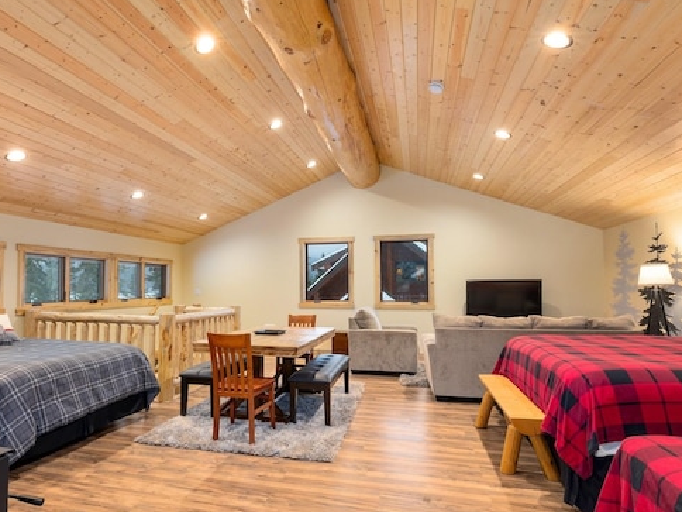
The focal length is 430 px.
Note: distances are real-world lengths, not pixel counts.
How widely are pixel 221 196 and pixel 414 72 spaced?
4.00 meters

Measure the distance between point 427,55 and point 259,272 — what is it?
5655 mm

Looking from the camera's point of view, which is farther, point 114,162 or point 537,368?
point 114,162

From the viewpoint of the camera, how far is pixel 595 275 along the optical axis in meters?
7.22

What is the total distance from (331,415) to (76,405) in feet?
7.05

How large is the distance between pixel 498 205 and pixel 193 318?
17.5ft

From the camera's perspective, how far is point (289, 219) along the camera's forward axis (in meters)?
8.12

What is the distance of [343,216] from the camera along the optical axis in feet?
26.2

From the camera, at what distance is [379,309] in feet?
25.4

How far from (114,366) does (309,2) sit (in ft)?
10.6

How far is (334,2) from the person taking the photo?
9.89ft

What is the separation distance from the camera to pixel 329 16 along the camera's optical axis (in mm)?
3030

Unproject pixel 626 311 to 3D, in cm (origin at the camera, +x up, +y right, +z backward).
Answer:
(-80, 407, -640)

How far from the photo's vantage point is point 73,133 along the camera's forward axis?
12.2ft

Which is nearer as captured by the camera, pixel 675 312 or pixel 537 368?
pixel 537 368

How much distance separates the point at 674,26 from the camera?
239 cm

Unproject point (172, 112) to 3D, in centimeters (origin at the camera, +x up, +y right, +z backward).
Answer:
(136, -160, -396)

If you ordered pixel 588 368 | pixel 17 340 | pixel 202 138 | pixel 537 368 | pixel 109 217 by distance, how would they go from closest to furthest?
1. pixel 588 368
2. pixel 537 368
3. pixel 17 340
4. pixel 202 138
5. pixel 109 217

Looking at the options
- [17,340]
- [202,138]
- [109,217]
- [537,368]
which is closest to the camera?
[537,368]

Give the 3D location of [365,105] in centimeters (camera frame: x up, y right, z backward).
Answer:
(174, 27, -499)

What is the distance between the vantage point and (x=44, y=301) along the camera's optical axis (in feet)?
17.3

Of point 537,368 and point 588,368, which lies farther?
point 537,368

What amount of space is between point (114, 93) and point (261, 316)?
5310 millimetres
